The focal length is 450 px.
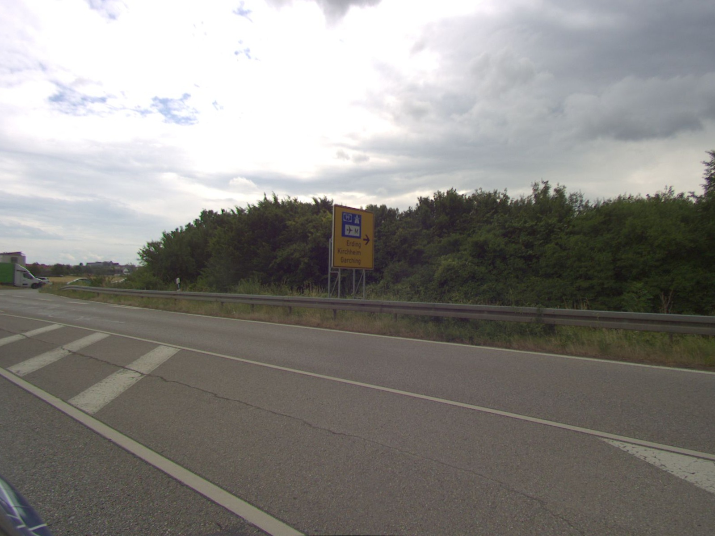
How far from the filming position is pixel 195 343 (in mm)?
9621

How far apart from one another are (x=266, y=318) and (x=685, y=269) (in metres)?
14.6

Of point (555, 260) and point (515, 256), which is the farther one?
point (515, 256)

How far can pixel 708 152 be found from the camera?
63.2 feet

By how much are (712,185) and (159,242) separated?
36.1 meters

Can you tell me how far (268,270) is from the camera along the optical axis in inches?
1044

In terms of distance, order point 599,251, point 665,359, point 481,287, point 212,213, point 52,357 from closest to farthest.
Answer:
point 665,359 → point 52,357 → point 599,251 → point 481,287 → point 212,213

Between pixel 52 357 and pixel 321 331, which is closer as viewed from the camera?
pixel 52 357

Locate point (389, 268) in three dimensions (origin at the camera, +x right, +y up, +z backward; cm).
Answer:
(159, -2, -2178)

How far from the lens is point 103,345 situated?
949cm

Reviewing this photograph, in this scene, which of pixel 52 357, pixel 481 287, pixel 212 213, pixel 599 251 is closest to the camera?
pixel 52 357

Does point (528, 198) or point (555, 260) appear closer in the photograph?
point (555, 260)

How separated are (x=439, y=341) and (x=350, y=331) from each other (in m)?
2.57

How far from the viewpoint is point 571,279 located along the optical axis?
17.4 meters

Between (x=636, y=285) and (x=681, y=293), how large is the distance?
1373mm

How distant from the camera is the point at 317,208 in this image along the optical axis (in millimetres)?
32514

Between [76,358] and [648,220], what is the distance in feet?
60.6

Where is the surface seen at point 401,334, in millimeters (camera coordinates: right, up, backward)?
(1020, -1504, -10427)

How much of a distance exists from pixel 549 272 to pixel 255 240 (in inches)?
703

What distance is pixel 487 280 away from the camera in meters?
19.6

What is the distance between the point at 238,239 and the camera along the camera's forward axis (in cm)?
2757

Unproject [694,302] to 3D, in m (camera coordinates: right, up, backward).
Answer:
(11.65, -1.16, -15.52)

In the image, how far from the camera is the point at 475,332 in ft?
31.7
